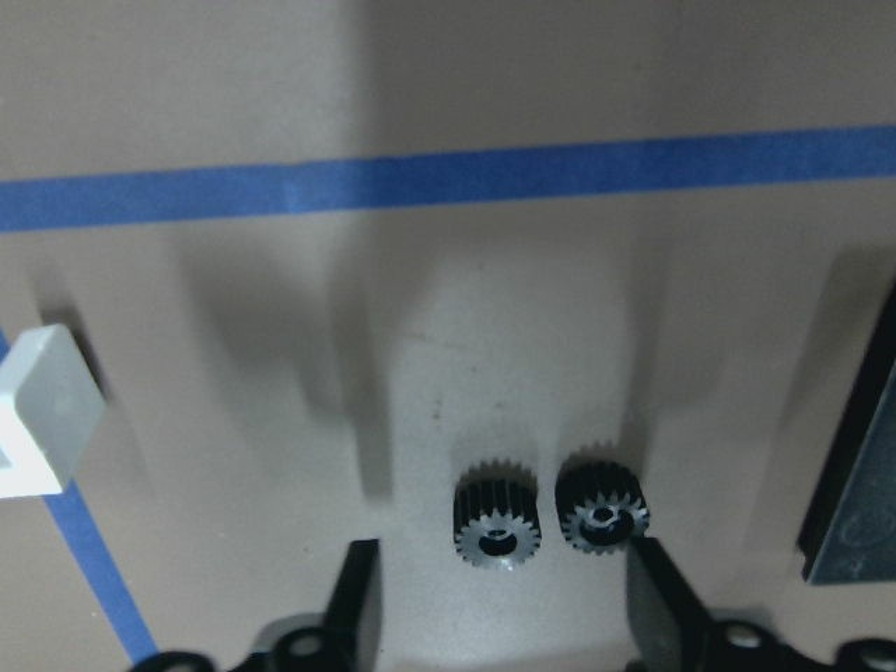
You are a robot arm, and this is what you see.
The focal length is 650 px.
<question>Say the depth of the gear seen at (602, 507). [centimeters] Leave out the unit.</question>
<answer>16</answer>
<question>For the next grasp on the gear seen at (602, 507), shift left or shift right?</question>
<answer>right</answer>
